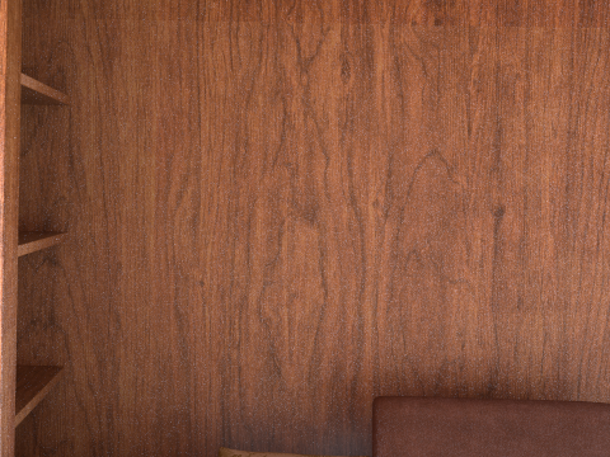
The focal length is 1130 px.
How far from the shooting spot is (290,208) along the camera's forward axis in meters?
3.14

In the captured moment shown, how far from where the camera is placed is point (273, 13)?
3116mm

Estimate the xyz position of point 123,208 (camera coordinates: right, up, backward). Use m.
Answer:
(-0.51, 0.06, -3.11)

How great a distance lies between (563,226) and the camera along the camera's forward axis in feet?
10.4

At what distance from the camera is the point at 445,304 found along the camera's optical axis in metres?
3.17

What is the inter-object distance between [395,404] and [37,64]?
1347 mm

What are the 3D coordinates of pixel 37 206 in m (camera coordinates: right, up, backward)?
(-0.75, 0.06, -3.10)

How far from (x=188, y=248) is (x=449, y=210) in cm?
73

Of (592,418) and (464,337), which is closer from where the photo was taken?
(592,418)

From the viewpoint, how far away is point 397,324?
317cm

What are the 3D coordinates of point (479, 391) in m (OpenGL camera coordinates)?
(0.48, -0.45, -3.19)

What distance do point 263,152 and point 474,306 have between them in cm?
72

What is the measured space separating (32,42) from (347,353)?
4.05 feet

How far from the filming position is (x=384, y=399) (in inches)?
117

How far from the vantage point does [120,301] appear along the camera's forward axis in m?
3.12

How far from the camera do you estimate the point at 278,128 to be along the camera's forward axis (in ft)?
10.3

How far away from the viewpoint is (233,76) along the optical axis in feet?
10.2

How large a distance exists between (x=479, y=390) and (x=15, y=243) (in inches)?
56.1

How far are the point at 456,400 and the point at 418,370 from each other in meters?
0.21
